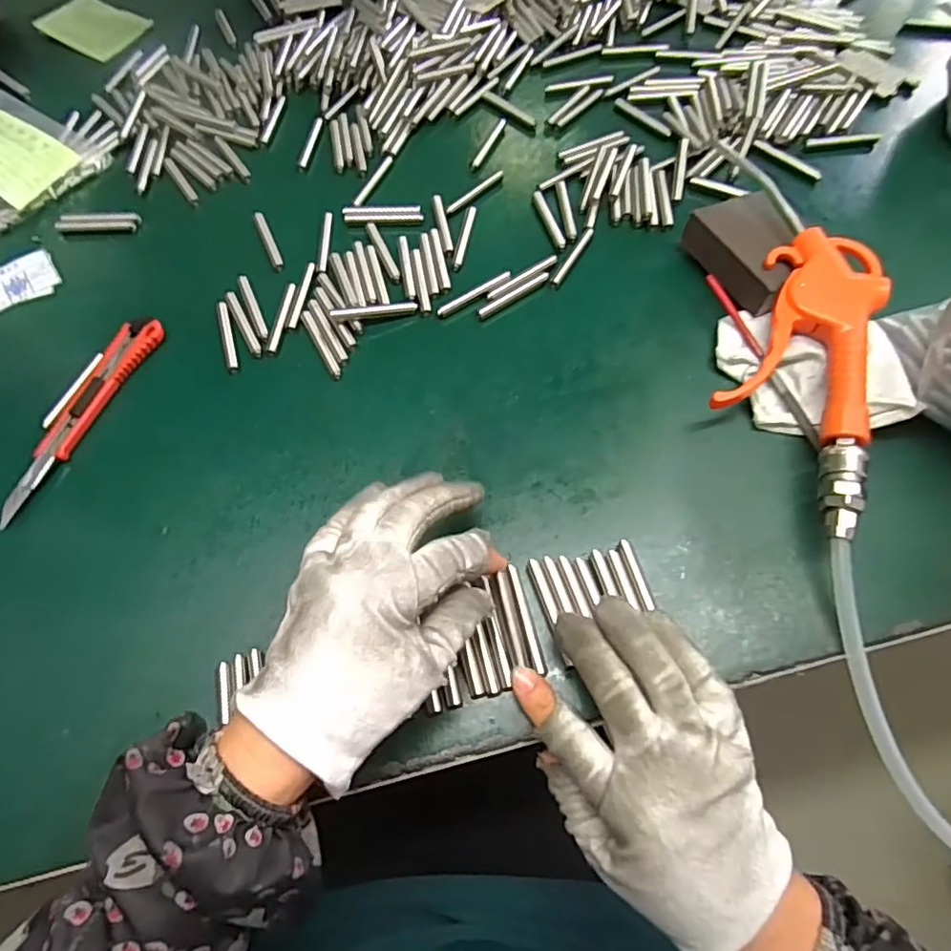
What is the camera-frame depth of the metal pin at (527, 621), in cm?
30.3
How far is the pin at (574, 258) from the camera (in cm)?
40.9
